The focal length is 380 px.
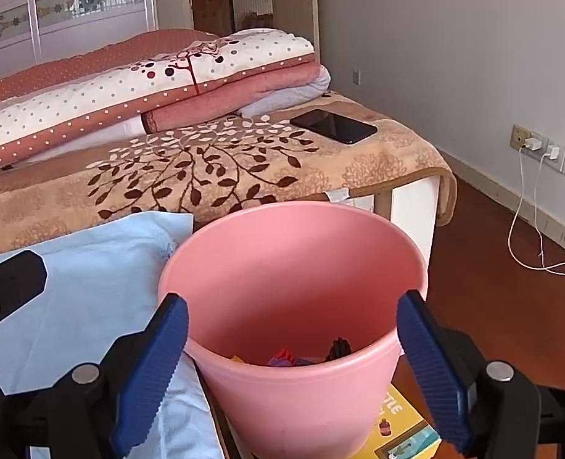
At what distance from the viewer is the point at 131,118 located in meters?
0.658

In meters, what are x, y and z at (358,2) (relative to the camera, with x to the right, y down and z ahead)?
(0.440, -1.315, 1.901)

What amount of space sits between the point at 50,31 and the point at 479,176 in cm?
274.9

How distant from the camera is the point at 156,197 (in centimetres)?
50.1

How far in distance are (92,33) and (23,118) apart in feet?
6.808

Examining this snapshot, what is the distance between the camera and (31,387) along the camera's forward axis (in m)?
0.250

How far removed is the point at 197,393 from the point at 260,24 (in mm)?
3671

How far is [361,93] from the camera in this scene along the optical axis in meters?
2.195

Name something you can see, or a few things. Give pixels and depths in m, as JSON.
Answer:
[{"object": "round pink plastic bin", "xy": [298, 326], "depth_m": 0.433}]

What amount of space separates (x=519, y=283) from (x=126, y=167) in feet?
3.393

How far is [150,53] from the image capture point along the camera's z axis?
127.8 cm

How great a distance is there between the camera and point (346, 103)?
75.6 centimetres

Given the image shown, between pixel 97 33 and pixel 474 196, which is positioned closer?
pixel 474 196

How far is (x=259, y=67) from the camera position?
667 mm

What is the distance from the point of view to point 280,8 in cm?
291.3

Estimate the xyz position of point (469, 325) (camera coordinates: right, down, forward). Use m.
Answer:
(0.463, 0.248, 0.851)

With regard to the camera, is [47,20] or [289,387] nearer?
[289,387]

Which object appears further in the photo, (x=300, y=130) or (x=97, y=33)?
(x=97, y=33)
